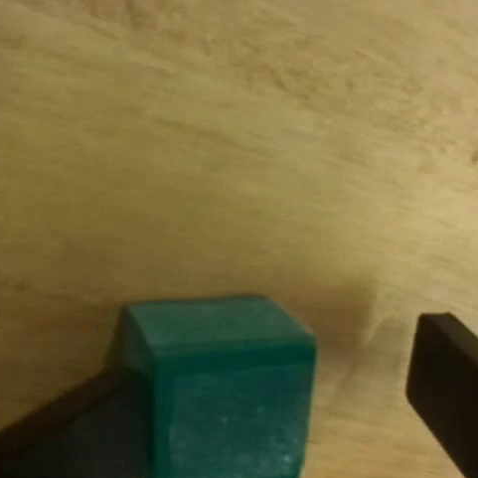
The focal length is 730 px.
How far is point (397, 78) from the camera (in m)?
0.149
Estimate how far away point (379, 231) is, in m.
0.161
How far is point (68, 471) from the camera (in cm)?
9.6
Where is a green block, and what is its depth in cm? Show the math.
Pixel: (233, 411)
Endpoints: (142, 404), (313, 388)
Size in pixels = sqrt((313 - 142)**2 + (404 - 388)**2) = 172 px
Actual size ~ 3.4 cm
Distance = focal length * actual size / size in pixels = 730 * 3.4 / 172 = 14.4 cm
